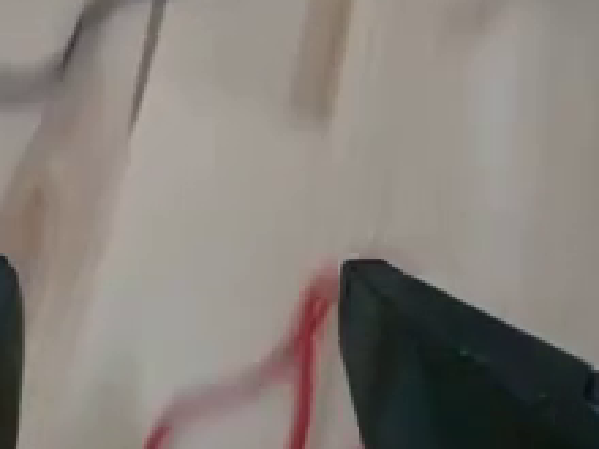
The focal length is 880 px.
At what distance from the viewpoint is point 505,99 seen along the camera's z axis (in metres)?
0.226

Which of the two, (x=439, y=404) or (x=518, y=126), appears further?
(x=518, y=126)

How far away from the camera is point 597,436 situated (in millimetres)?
71

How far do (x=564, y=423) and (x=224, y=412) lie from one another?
117 mm

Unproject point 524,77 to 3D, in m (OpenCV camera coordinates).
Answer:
(0.053, -0.036, 0.230)

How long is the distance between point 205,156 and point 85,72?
33 millimetres

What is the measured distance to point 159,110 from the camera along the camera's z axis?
19.3cm

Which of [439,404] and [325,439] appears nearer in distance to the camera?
[439,404]

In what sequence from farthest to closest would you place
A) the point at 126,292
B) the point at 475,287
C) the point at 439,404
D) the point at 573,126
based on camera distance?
the point at 573,126 > the point at 475,287 > the point at 126,292 > the point at 439,404

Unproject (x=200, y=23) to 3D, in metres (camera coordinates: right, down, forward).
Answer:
(-0.023, -0.047, 0.203)

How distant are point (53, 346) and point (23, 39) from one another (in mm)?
68

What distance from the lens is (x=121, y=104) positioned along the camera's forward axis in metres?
0.191

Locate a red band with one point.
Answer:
(232,444)

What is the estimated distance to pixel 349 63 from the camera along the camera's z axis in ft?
0.701

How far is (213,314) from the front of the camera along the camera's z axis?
0.186 m

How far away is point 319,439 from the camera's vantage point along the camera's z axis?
188mm

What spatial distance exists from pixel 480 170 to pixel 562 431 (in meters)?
0.151

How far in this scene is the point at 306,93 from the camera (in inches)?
8.17
